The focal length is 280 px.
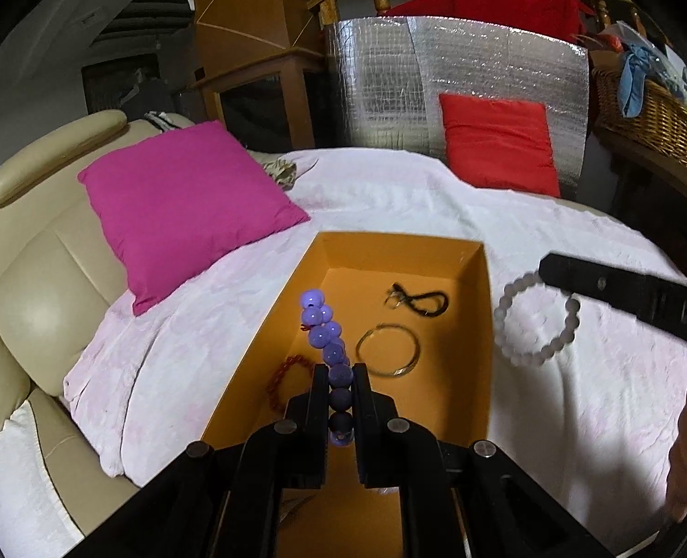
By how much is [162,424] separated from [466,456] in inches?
12.62

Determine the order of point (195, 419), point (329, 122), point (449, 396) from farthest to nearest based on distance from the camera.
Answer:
point (329, 122)
point (195, 419)
point (449, 396)

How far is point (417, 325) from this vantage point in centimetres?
28.9

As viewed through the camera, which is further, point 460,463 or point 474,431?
point 474,431

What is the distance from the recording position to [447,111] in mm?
827

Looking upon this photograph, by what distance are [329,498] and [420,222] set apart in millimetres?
466

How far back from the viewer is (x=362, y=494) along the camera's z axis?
0.170 metres

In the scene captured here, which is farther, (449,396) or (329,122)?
(329,122)

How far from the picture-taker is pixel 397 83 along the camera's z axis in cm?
86.5

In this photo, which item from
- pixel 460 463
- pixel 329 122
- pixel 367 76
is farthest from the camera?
pixel 329 122

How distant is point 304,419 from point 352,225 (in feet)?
1.557

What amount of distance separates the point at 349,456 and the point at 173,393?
0.720 feet

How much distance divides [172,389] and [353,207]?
50.6 centimetres

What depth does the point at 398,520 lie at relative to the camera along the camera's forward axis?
0.494 feet

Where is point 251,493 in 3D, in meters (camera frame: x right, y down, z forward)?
(-0.020, 0.048, 0.047)

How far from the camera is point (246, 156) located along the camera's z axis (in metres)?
0.576

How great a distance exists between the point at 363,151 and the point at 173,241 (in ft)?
1.823

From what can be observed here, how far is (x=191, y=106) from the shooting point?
3.522 meters

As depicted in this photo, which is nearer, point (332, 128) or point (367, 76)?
point (367, 76)

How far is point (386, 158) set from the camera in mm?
694

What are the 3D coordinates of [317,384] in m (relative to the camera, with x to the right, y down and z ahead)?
(-0.010, 0.039, 0.100)

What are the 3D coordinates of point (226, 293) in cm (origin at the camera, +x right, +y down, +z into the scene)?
(-17.7, 2.0, 40.1)

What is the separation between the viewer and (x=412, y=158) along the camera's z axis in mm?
685
